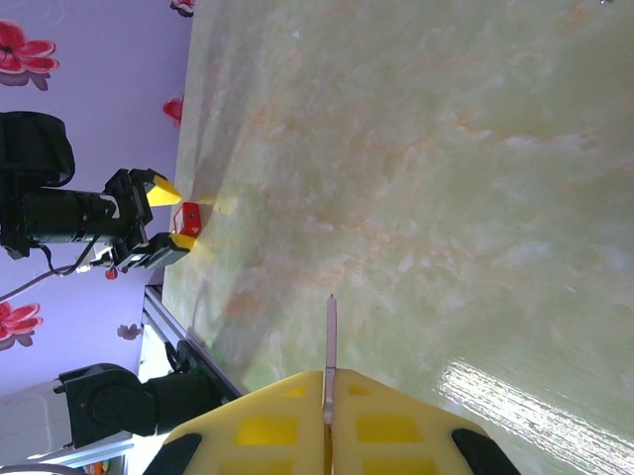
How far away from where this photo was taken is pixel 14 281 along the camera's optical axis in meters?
0.586

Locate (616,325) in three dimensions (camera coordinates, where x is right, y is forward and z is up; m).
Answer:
(0.120, 0.155, -0.035)

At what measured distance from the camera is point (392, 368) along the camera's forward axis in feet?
0.802

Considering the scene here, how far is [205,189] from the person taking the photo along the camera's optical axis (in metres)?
0.503

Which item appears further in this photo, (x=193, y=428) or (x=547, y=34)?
(x=547, y=34)

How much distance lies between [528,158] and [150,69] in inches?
25.59

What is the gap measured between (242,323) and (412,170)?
25.4cm

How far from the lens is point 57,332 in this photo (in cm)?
63.7

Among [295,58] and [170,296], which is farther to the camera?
[170,296]

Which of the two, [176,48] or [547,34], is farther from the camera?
[176,48]

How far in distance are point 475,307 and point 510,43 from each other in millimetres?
137

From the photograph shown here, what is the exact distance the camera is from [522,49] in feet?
0.624

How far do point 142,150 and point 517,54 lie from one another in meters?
0.624

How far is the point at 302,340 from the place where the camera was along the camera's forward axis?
321mm

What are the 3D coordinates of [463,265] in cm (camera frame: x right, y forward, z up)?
(7.8, 21.0, -1.5)

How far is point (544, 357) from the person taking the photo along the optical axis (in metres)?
0.175

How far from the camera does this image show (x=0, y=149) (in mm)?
359
